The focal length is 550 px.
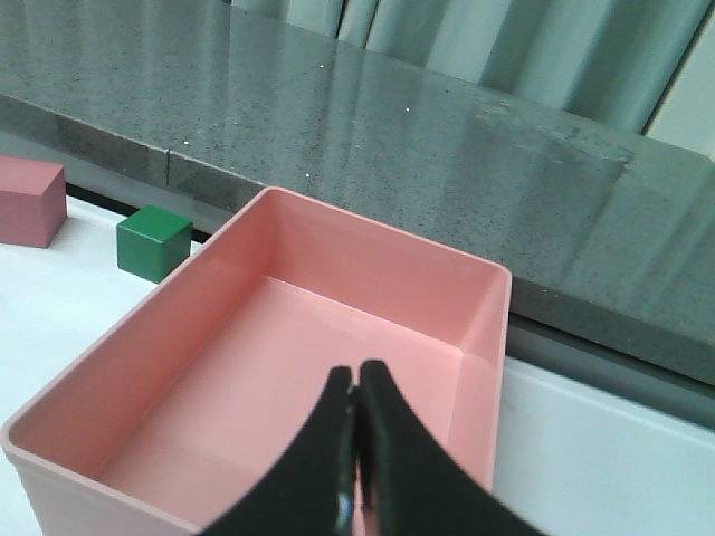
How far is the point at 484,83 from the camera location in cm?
106.6

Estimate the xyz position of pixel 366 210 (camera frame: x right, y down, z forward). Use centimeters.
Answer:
(1.3, -4.4, 54.0)

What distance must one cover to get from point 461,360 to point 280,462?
0.468 meters

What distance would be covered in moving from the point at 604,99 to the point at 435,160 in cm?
54.2

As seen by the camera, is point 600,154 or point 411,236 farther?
point 600,154

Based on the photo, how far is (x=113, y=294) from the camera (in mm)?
503

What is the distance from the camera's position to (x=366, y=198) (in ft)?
1.840

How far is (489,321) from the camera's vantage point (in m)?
0.478

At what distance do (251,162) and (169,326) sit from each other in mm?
226

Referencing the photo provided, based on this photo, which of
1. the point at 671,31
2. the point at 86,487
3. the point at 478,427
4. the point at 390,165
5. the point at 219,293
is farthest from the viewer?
the point at 671,31

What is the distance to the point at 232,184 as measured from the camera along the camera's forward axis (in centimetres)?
53.9

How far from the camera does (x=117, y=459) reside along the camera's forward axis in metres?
0.366

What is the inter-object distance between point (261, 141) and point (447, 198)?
21.6cm

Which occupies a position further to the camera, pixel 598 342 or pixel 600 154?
pixel 600 154

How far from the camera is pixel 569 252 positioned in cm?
56.6

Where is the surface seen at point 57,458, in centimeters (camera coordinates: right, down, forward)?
(-16.4, 11.2, 30.7)

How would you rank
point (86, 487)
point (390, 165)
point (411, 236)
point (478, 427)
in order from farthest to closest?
1. point (390, 165)
2. point (411, 236)
3. point (478, 427)
4. point (86, 487)

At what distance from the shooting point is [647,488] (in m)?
0.460

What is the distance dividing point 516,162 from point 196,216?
0.436 metres

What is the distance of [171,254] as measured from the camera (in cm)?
52.4

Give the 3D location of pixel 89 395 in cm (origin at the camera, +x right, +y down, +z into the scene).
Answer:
(-15.3, 8.2, 32.2)

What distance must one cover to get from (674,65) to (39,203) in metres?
1.015

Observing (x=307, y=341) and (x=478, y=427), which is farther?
(x=307, y=341)
